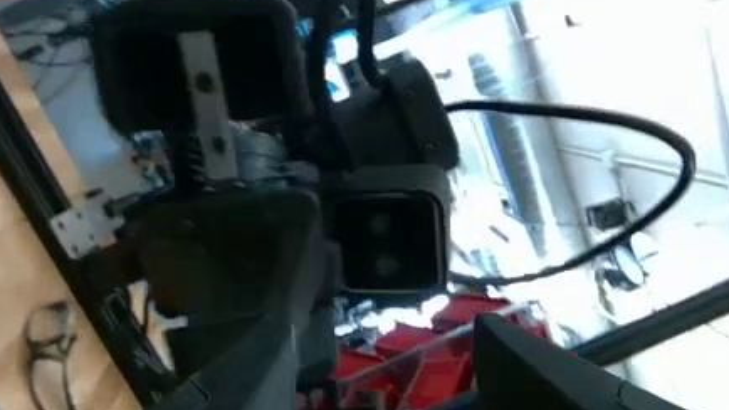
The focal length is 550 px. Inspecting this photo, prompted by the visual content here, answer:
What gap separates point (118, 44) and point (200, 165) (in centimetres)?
4.4

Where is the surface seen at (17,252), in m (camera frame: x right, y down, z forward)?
(-0.368, 0.051, 0.557)

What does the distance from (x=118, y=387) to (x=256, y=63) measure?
59.2cm

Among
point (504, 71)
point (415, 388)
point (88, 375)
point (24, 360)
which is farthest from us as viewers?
point (504, 71)

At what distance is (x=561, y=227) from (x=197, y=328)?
4703 millimetres

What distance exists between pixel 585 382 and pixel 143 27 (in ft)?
0.51

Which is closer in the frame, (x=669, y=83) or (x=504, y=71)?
(x=669, y=83)

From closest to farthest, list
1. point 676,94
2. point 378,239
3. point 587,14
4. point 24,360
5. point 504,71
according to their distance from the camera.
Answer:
point 378,239 → point 24,360 → point 676,94 → point 587,14 → point 504,71

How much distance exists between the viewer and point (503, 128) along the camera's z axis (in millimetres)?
4803

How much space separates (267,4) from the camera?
169 mm

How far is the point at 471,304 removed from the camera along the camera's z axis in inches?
108.99

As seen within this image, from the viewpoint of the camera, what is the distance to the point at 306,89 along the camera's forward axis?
7.29 inches

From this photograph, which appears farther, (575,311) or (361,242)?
(575,311)

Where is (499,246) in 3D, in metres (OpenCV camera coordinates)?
(1.157, 0.360, 4.722)

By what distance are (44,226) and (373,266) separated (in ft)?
1.75

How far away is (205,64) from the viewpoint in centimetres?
16.9

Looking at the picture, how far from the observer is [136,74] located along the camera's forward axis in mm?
170

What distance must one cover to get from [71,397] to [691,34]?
332.5 cm

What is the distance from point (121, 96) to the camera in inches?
6.72

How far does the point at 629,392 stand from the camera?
0.230 feet

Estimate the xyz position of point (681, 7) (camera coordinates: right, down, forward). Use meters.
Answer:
(1.640, -1.019, 2.954)

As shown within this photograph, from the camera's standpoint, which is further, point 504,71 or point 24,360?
point 504,71

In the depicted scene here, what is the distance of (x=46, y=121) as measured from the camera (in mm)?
743
